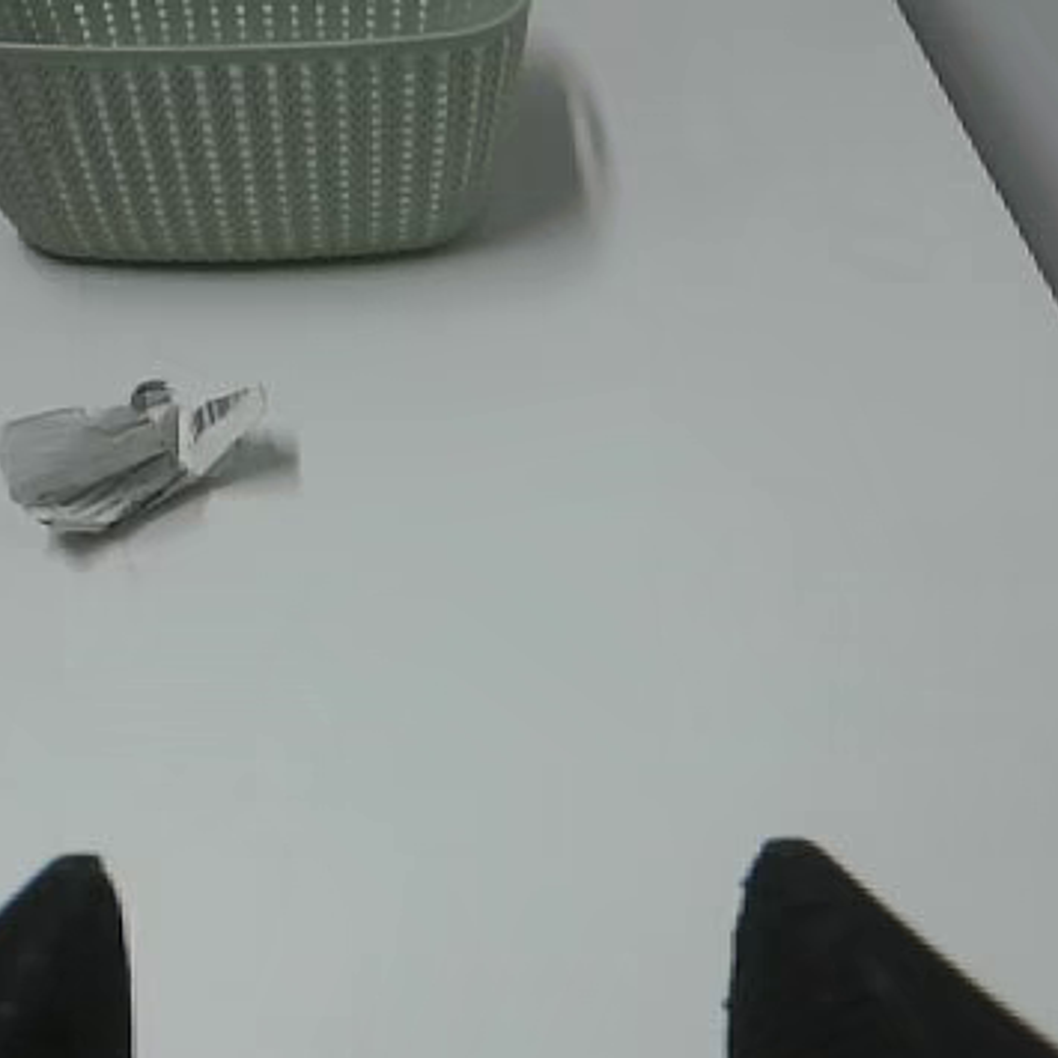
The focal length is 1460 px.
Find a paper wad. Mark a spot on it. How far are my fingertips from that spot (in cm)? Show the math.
Where the fingertips would meet: pixel (436, 970), depth ~ 12.1 cm
Paper wad: pixel (114, 454), depth ~ 42.2 cm
Forward = object depth - fingertip depth = 42.2 - 12.1 = 30.1 cm
Right of the fingertips ~ -9.6 cm
Down from the fingertips ~ -8.6 cm
Distance = sqrt(forward**2 + right**2 + down**2) = sqrt(30.1**2 + (-9.6)**2 + (-8.6)**2) = 32.7 cm
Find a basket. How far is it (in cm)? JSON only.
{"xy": [225, 135], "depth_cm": 44.5}
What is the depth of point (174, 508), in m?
0.435
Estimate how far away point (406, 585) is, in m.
0.418
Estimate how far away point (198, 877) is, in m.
0.361
